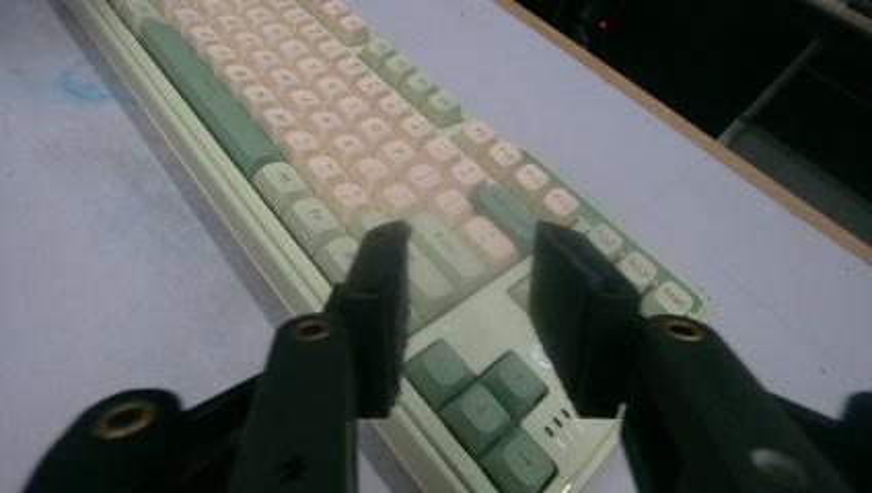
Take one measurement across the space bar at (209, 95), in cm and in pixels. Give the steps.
Real size ≈ 1.8 cm
Endpoints: (193, 109), (222, 85)
Size in the image = √((222 − 193)² + (109 − 85)²) = 38 px
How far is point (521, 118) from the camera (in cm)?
33.9
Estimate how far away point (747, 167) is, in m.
0.442
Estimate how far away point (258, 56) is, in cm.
23.2
